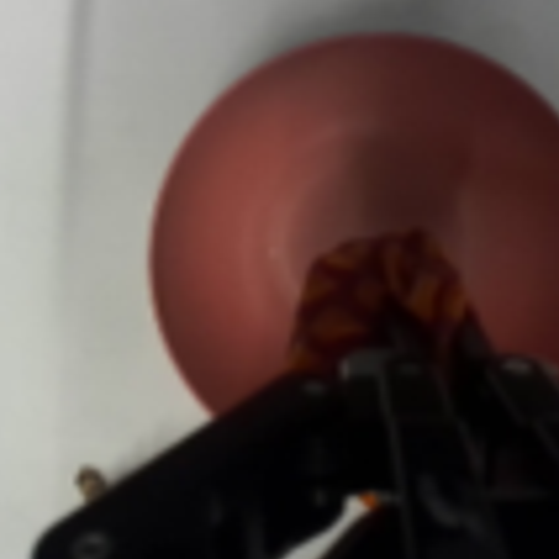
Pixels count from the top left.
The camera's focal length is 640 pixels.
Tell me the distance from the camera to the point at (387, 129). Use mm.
275 mm
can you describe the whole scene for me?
a round reddish-pink bowl sits on a plain white surface. a black gripper reaches in from the bottom of the view, with a dark reddish-brown and orange patterned item at its tips, in front of the bowl.
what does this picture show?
a black robot gripper holding a dark red and orange patterned object over a reddish-pink bowl on a white surface.
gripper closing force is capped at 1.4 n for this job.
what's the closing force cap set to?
1.4 n
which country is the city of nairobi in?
kenya
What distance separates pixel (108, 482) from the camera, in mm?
332 mm
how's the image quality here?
it's quite blurry and a bit dim, with soft shadows.
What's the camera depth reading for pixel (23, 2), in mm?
291 mm
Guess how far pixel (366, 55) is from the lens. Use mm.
248 mm
